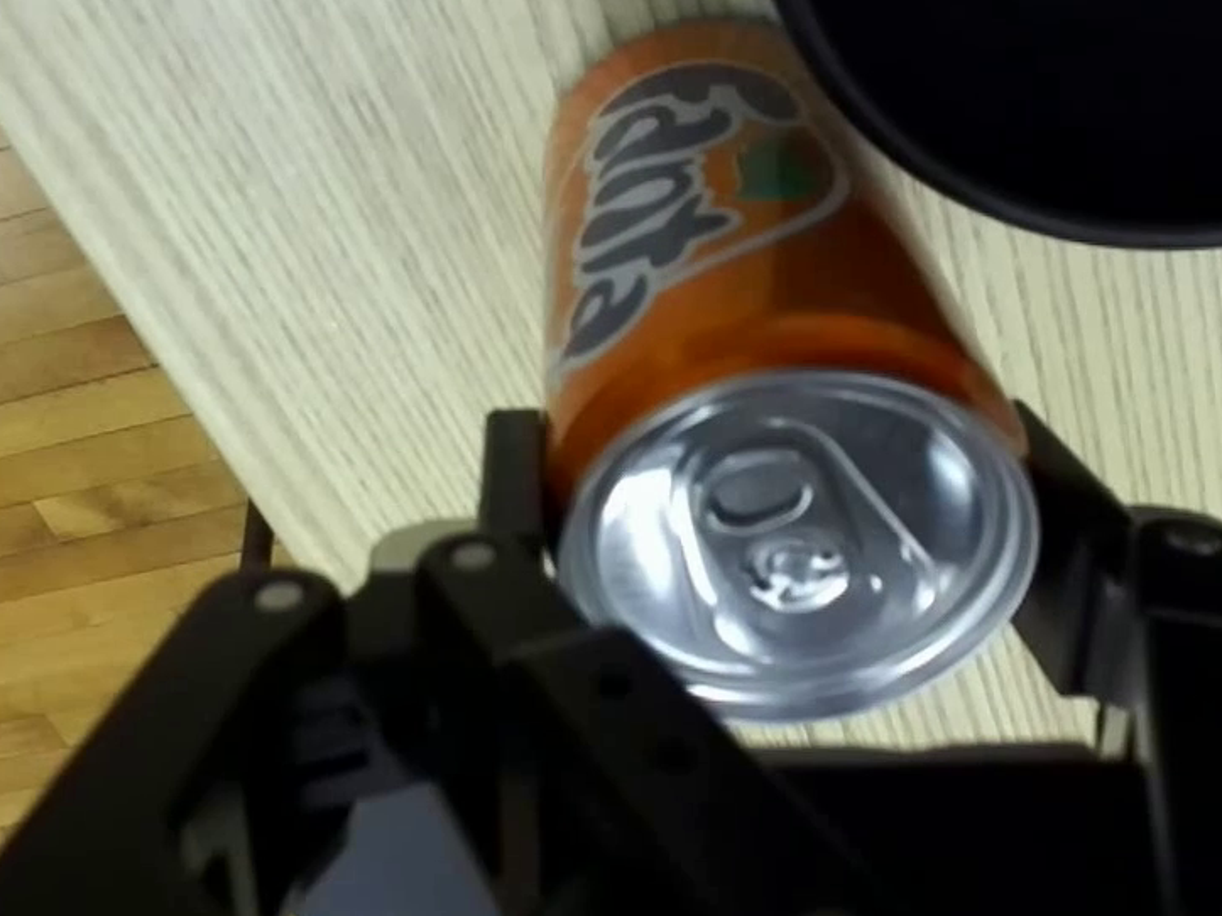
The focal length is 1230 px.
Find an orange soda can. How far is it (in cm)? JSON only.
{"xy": [785, 426], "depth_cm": 13.1}
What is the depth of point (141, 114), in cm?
22.2
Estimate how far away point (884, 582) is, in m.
0.139
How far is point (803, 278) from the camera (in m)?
0.139
